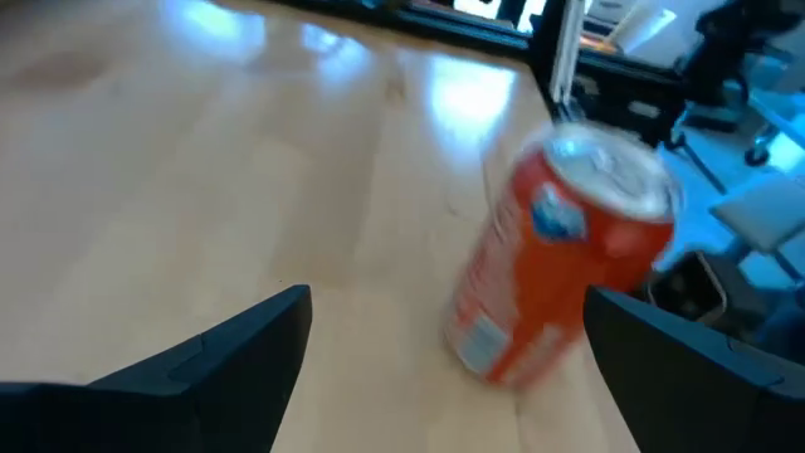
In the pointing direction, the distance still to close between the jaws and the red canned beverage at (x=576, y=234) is 31 millimeters.
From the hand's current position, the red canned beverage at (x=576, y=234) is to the right.
